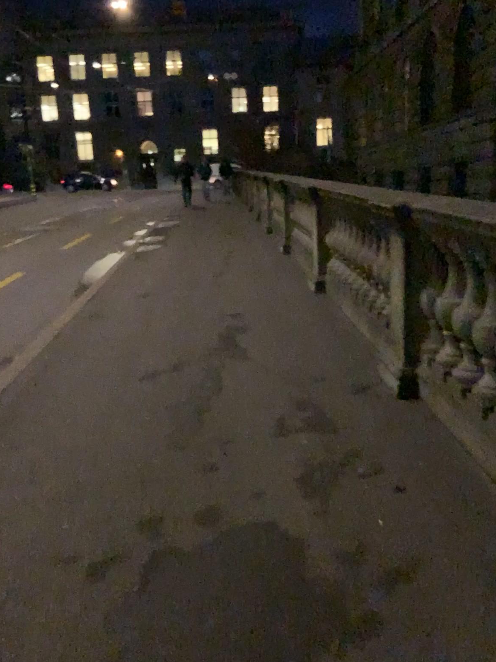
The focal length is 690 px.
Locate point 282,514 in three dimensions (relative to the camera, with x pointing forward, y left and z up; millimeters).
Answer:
(2658, -135, -719)

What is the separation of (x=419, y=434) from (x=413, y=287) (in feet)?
2.85

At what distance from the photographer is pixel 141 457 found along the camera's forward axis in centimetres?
332

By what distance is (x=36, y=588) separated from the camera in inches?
90.7

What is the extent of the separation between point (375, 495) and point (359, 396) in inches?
45.8

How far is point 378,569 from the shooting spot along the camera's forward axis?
2.25 meters

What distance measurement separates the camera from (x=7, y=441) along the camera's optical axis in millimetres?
3655

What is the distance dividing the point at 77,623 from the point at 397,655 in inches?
38.3

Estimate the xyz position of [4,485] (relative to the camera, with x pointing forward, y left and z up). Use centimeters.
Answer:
(311, 111, -71)

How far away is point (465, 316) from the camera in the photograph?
124 inches

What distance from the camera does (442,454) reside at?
3.04m

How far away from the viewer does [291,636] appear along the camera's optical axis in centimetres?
197

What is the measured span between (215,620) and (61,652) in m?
0.46

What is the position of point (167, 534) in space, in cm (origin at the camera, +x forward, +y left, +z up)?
(259, 31, -78)

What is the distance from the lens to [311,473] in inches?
118

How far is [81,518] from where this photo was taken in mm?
2759

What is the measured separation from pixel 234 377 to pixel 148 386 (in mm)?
560
